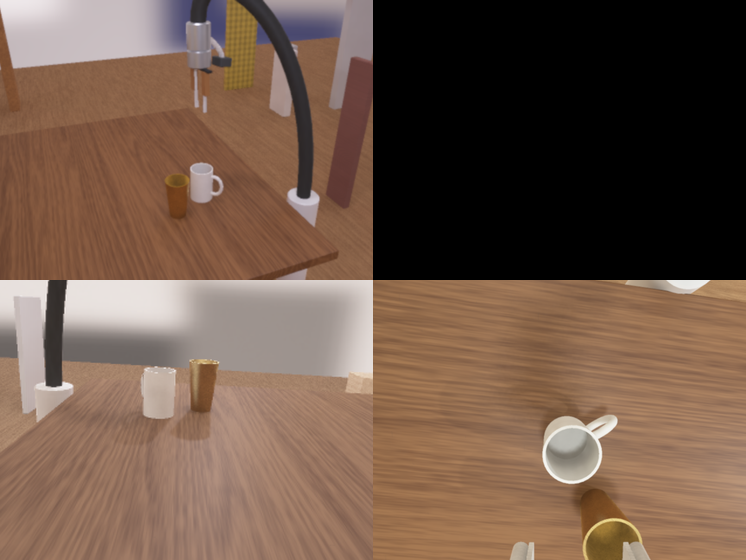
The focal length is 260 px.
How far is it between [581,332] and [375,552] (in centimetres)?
44.4

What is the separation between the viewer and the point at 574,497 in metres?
0.402

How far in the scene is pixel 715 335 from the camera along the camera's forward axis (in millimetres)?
382

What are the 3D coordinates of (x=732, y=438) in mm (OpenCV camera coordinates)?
(264, 28, 401)

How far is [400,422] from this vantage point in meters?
0.378

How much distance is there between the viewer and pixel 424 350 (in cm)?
36.8

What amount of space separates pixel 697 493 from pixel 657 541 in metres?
0.098

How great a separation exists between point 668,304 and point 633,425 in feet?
0.591

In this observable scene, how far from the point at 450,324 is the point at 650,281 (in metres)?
0.294

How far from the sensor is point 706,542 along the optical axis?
420 millimetres

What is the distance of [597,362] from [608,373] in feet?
0.073

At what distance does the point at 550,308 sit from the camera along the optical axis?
368 millimetres

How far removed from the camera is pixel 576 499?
402mm

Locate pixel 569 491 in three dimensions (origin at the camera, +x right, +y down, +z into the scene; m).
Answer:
(0.016, 0.108, 0.400)

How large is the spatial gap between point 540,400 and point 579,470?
12.0 centimetres

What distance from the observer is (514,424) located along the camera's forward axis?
0.385 m

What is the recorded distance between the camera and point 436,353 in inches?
14.53

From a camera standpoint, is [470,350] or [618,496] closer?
[470,350]

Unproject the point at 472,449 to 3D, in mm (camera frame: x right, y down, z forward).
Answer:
(-126, 44, 387)
